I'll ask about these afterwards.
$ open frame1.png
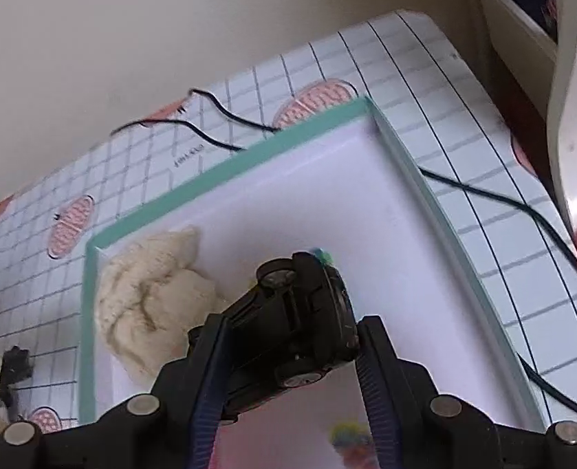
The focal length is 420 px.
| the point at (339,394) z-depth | 198 millimetres. |
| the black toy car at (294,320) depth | 107 millimetres. |
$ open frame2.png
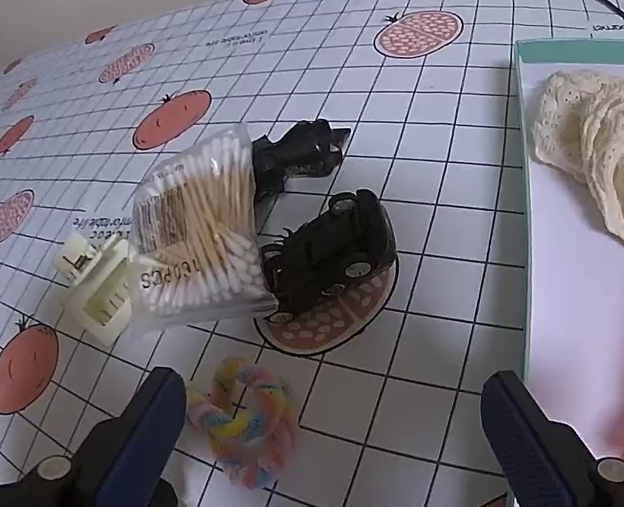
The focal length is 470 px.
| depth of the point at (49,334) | 263 millimetres. |
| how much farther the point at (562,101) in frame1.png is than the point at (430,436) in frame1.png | 89 millimetres. |
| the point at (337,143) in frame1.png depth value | 278 millimetres. |
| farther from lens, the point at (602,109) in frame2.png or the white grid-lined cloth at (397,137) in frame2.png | The white grid-lined cloth at (397,137) in frame2.png. |
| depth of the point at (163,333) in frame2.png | 234 millimetres. |
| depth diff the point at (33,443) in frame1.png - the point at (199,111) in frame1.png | -325 millimetres. |
